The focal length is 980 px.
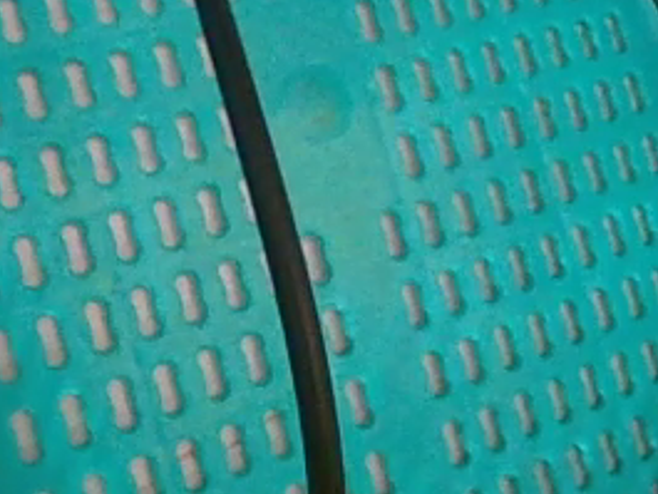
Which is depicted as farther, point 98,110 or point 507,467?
point 507,467

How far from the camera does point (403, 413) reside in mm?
204

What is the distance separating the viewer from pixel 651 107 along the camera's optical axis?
231mm

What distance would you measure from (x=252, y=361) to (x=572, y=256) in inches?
3.04

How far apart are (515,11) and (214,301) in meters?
0.10

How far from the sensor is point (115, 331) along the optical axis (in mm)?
185

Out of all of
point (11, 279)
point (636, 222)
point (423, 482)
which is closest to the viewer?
point (11, 279)

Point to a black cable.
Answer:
(242, 95)

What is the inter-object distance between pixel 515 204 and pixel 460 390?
0.140 feet

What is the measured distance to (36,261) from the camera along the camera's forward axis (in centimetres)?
18.2

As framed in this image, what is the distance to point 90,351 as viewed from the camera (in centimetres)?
18.3

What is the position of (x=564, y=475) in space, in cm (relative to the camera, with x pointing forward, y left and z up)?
(21.5, -5.1, -4.9)

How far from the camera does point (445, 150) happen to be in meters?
0.21

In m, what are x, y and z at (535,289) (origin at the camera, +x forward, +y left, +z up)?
(0.217, -0.045, -0.009)

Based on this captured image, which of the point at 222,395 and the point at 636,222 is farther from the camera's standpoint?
the point at 636,222

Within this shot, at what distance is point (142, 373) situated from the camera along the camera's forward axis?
0.610ft

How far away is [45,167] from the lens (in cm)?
18.4

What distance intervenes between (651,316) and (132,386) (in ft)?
0.39
